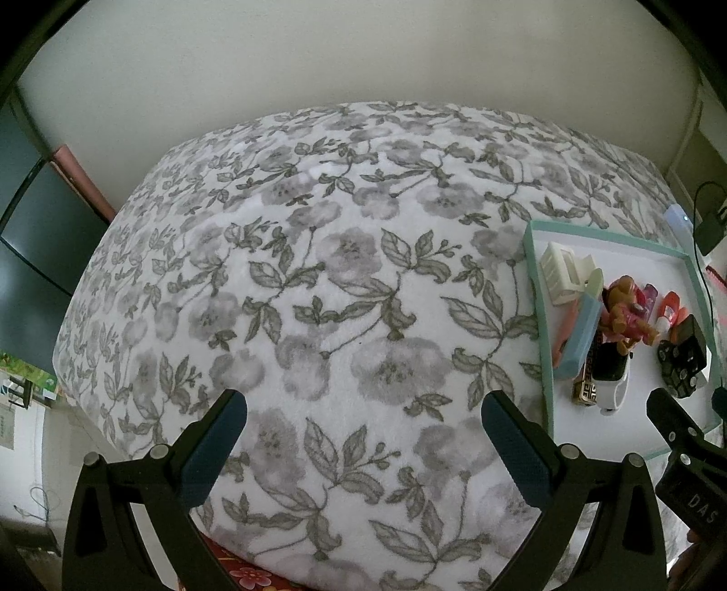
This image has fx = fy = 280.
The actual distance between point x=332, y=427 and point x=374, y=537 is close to 0.096 m.
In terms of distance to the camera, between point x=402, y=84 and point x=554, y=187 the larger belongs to point x=402, y=84.
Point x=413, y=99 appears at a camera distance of 0.420 m.
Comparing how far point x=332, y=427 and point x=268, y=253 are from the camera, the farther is point x=268, y=253.
